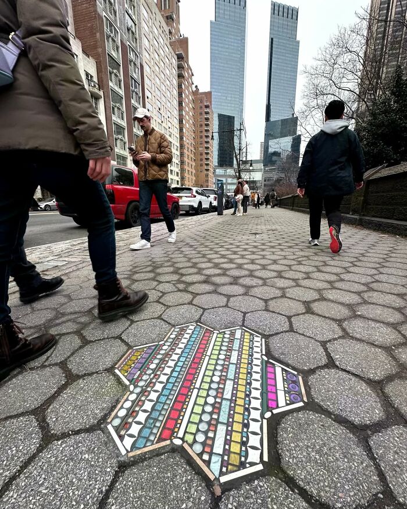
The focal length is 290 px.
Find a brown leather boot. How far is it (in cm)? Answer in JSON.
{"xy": [117, 300], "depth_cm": 144.0}
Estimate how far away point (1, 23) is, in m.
1.011
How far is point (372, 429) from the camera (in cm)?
88.0
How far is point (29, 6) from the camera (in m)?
1.021
